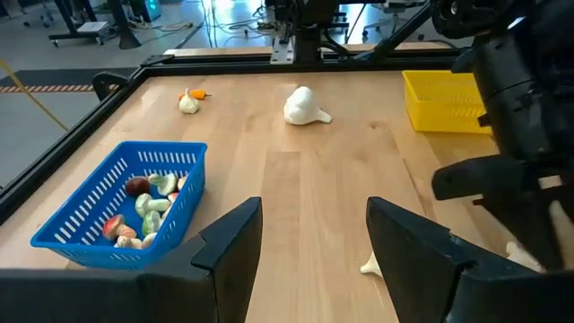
the blue basket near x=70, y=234 offset from gripper (L/R)	Left 222 mm
fingers to the blue basket forward along the gripper's axis	140 mm
